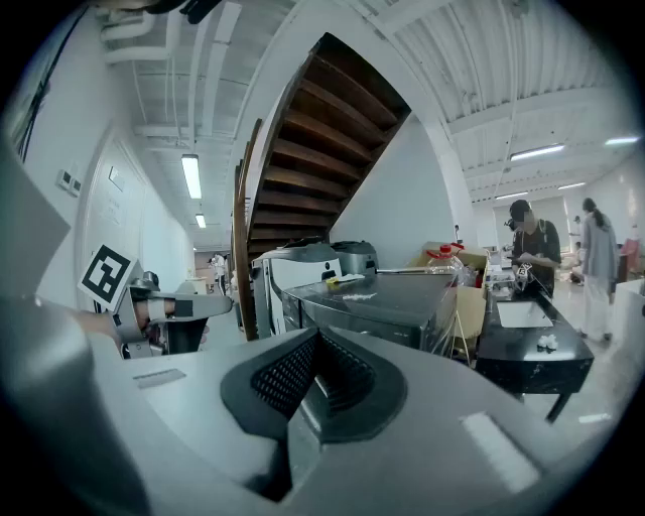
i need the depth for the spot at pixel x=281, y=217
Options: 2.8 meters | 4.3 meters | 1.8 meters
Answer: 1.8 meters
What's the depth of the machine near x=373, y=303 in this frame?
Options: 0.4 meters | 0.2 meters | 0.6 meters
Answer: 0.4 meters
Can you tell if the spot at pixel x=420, y=161 is more than 2.8 meters away from the camera?
Options: No | Yes
Answer: No
